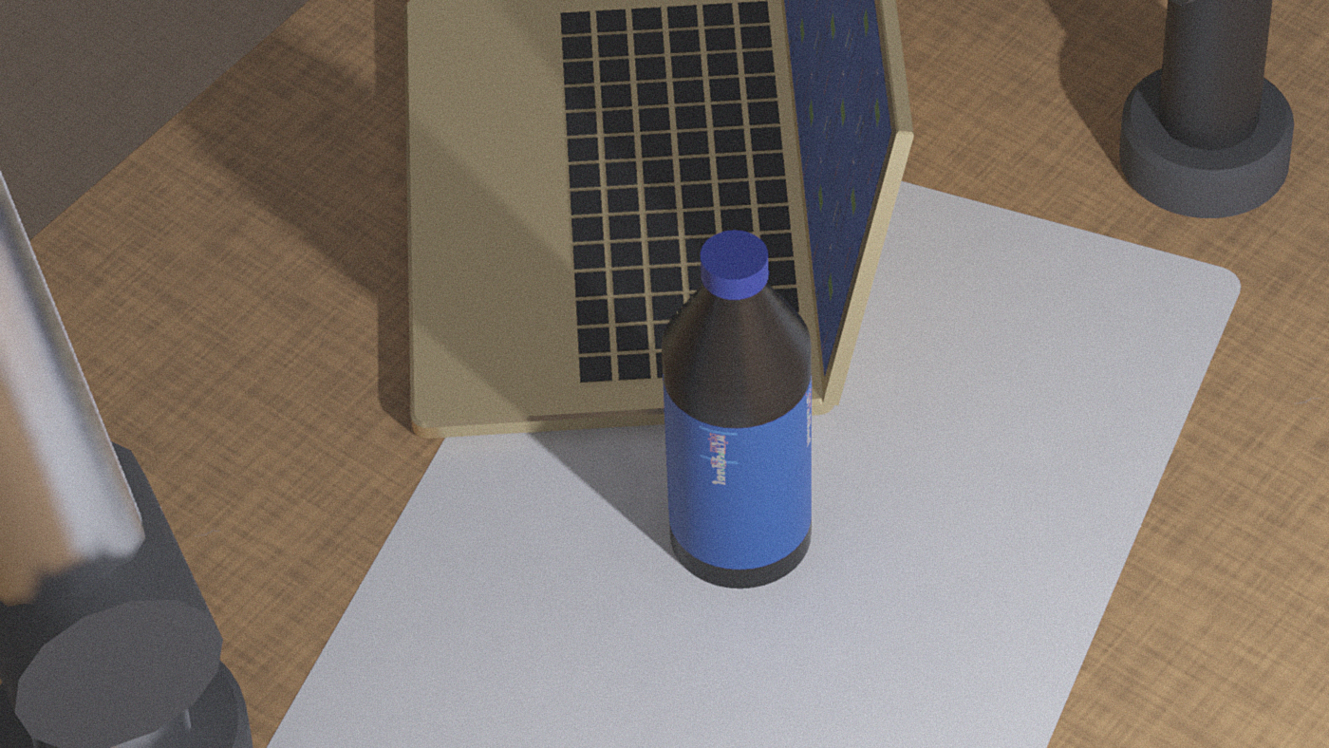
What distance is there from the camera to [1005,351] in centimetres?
203.3

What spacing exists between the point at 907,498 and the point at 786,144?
0.236m

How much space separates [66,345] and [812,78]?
553 millimetres

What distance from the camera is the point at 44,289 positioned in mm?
1620

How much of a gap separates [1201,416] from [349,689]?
1.440 feet

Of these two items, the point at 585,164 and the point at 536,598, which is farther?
the point at 585,164

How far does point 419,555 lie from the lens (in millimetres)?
1958

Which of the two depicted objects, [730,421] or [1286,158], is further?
[1286,158]

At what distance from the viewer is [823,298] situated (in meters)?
2.013

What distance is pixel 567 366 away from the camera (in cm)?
201.9

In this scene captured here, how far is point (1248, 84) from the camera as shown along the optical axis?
2046 millimetres

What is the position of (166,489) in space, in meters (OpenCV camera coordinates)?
(-0.242, 0.056, 1.990)

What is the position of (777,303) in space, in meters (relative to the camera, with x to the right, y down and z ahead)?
(0.051, -0.032, 1.838)

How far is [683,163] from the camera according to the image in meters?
2.108

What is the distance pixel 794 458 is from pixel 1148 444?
0.673ft

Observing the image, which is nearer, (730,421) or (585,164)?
(730,421)

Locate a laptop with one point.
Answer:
(627, 189)

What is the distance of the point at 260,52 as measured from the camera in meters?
2.190
